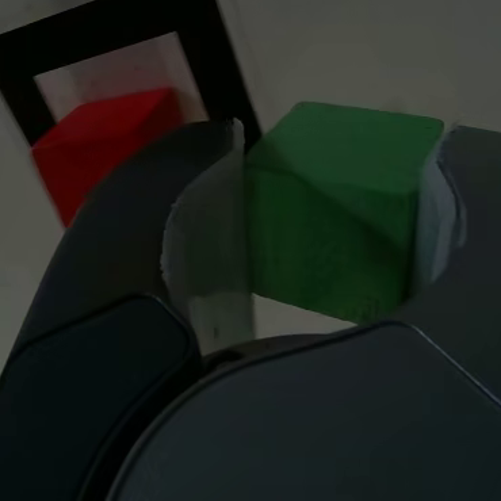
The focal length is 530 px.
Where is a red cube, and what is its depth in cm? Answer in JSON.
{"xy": [103, 132], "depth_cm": 17.0}
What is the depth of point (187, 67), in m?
0.191
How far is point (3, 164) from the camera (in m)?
0.227
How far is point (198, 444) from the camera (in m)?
0.053
